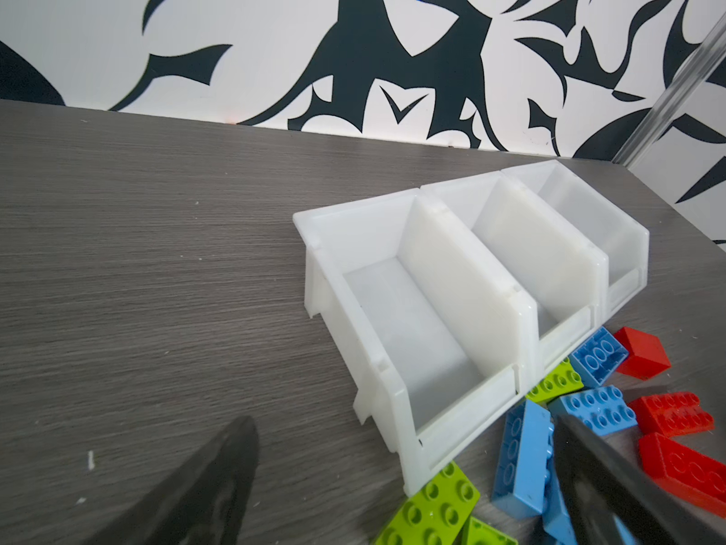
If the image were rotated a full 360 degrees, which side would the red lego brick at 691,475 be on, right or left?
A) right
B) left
A
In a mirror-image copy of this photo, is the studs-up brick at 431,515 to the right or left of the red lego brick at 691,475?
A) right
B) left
A
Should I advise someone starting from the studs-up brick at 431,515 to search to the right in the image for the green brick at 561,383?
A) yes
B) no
A
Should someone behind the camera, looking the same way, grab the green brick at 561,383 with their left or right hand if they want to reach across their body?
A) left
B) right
A
